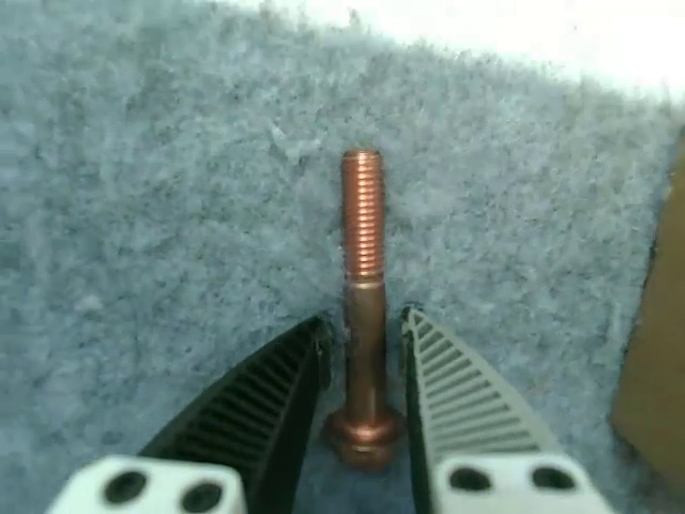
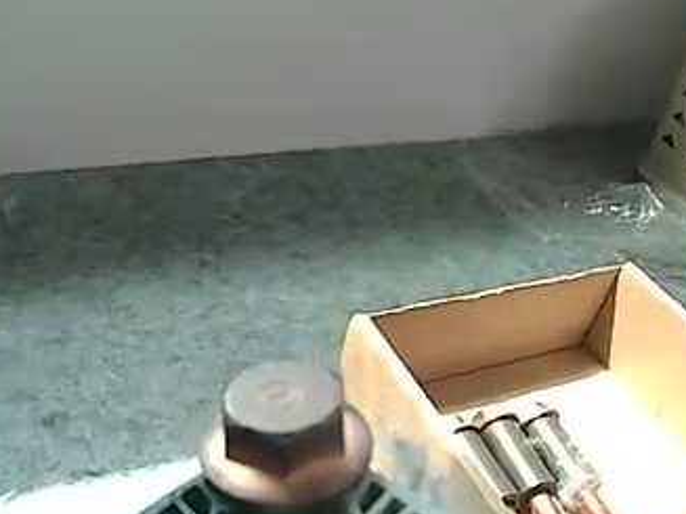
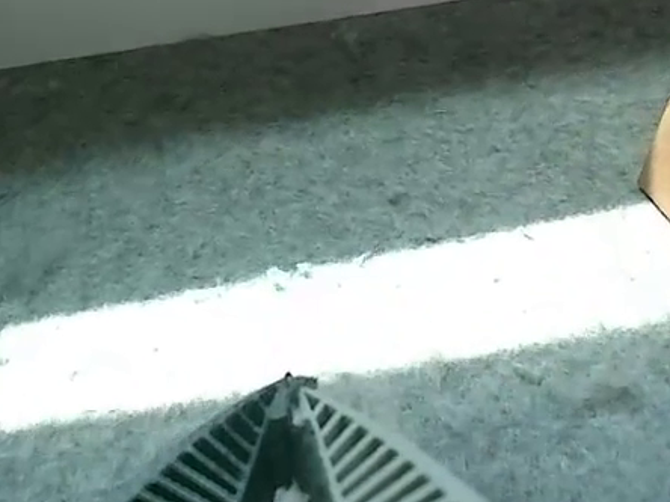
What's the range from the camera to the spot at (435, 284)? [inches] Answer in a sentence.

From where the picture was taken, the spot at (435, 284) is about 11.1 inches away.

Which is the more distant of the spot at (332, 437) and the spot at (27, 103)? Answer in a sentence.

When the spot at (332, 437) and the spot at (27, 103) are compared by camera distance, the farther is the spot at (27, 103).

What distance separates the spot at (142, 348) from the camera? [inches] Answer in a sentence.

The spot at (142, 348) has a depth from the camera of 10.4 inches.

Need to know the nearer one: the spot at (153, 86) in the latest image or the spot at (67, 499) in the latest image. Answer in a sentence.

Of the spot at (67, 499) in the latest image and the spot at (153, 86) in the latest image, the one nearer the lens is the spot at (67, 499) in the latest image.

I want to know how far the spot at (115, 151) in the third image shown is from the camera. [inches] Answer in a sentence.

Looking through the camera, the spot at (115, 151) in the third image shown is about 13.9 inches away.

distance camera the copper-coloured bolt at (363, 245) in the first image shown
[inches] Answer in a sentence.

Looking through the camera, the copper-coloured bolt at (363, 245) in the first image shown is about 4.1 inches away.

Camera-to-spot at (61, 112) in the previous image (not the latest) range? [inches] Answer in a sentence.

The estimated depth of the spot at (61, 112) in the previous image (not the latest) from the camera is 18.9 inches.

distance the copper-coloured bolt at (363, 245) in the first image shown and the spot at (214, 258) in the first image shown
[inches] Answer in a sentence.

distance from the copper-coloured bolt at (363, 245) in the first image shown to the spot at (214, 258) in the first image shown is roughly 1.3 inches

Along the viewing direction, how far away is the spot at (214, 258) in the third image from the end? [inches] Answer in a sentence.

As far as I can tell, the spot at (214, 258) in the third image from the end is 4.3 inches from the camera.

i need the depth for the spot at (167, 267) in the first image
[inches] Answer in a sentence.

The range from the camera to the spot at (167, 267) in the first image is 4.2 inches.

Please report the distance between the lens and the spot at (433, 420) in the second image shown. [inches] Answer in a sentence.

The range from the camera to the spot at (433, 420) in the second image shown is 12.9 inches.

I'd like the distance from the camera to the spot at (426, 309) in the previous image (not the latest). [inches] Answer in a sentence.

The scene depth at the spot at (426, 309) in the previous image (not the latest) is 15.2 inches.

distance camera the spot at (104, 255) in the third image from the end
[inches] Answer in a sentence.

The camera sees the spot at (104, 255) in the third image from the end at a depth of 4.2 inches.

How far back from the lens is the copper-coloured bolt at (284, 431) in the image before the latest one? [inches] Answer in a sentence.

The camera sees the copper-coloured bolt at (284, 431) in the image before the latest one at a depth of 4.3 inches.

